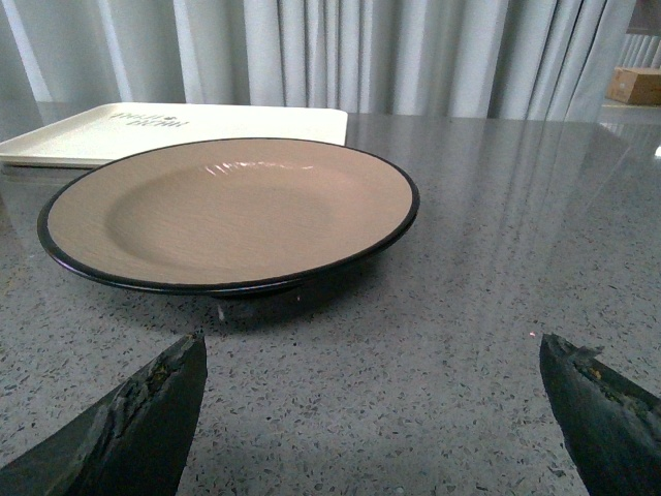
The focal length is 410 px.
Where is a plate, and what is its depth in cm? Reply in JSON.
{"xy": [226, 206], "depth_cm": 30.3}
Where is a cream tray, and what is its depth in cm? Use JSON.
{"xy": [83, 134], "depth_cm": 54.4}
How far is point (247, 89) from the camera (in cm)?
71.4
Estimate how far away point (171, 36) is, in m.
0.669
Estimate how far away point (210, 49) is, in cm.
65.6
